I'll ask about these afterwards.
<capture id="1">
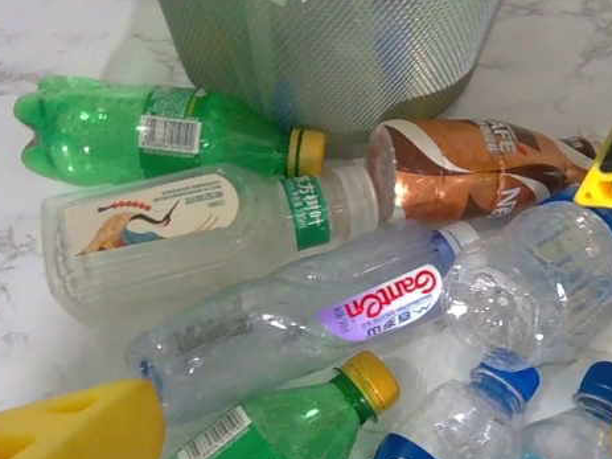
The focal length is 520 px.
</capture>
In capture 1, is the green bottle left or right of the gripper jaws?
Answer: Left
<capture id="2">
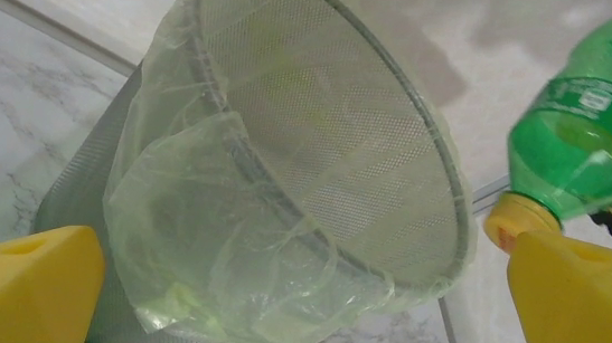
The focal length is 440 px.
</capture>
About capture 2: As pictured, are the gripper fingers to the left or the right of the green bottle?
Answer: Left
